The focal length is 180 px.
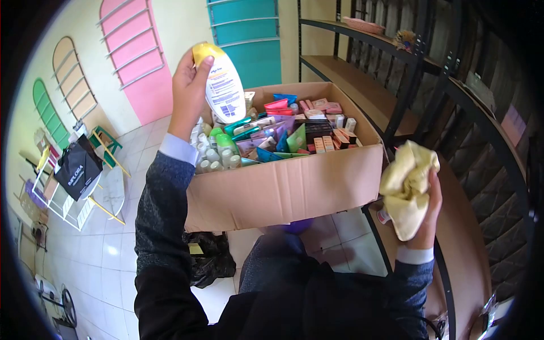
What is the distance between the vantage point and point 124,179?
41.57 inches

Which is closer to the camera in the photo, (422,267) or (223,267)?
(422,267)

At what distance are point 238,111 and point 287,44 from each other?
59.47 inches

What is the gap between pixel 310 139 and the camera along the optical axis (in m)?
0.46

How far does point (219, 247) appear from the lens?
85.7 centimetres

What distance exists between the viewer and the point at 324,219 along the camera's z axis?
0.93 m

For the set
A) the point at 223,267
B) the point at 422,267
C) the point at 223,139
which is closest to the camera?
the point at 422,267

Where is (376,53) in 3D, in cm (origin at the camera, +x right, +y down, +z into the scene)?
(88.5, -105.5, 102.5)

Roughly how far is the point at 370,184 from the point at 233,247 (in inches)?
29.42

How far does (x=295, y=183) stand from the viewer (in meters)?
0.38

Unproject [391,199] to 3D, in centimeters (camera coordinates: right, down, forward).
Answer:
(19.4, 3.9, 23.5)

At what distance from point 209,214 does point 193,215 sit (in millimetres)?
49

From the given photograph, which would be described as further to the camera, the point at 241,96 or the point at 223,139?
the point at 223,139

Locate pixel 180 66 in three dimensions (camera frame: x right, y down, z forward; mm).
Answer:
(-134, -160, 190)

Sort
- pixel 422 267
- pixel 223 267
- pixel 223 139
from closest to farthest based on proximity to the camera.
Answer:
pixel 422 267, pixel 223 139, pixel 223 267

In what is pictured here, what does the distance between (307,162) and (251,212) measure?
0.17m

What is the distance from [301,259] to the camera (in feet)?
1.98

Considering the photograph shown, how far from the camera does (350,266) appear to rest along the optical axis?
72.6 cm

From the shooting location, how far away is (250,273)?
1.705 ft

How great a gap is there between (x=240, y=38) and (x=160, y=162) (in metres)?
1.61

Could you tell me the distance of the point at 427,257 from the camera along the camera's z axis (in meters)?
0.20

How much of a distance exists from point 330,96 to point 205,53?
1.686 ft
